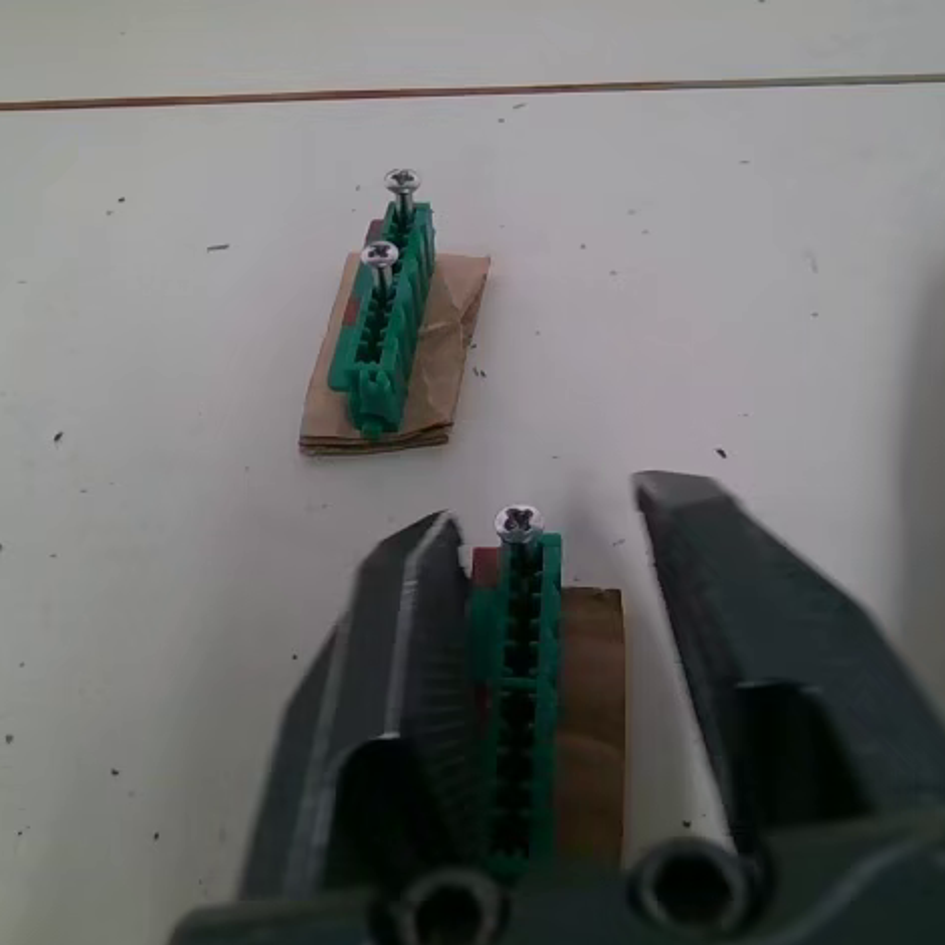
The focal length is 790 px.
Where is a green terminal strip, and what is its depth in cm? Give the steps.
Position in the image: (372, 360)
Endpoints: (346, 309), (419, 325)
Apparent span = sqrt((419 - 346)^2 + (325 - 309)^2) = 75 px
Actual span: about 1.2 cm
Depth = focal length * actual span / apparent span = 790 * 1.2 / 75 = 12.6 cm
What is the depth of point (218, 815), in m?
0.10
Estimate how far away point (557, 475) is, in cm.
12.3
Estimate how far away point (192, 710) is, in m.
0.10
